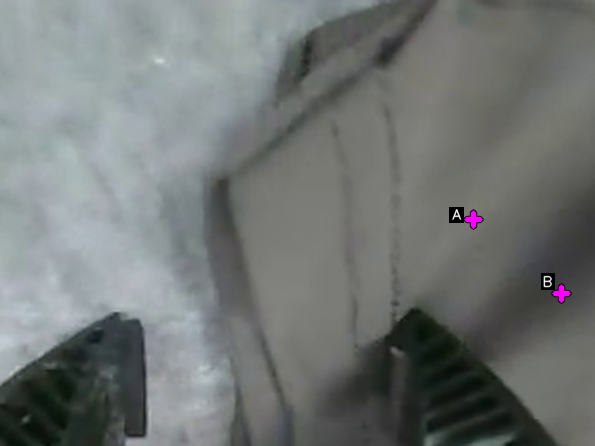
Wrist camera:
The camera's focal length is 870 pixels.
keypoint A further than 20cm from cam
no

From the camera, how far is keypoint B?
roughly 12.1cm

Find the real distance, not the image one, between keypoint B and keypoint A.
roughly 1.6cm

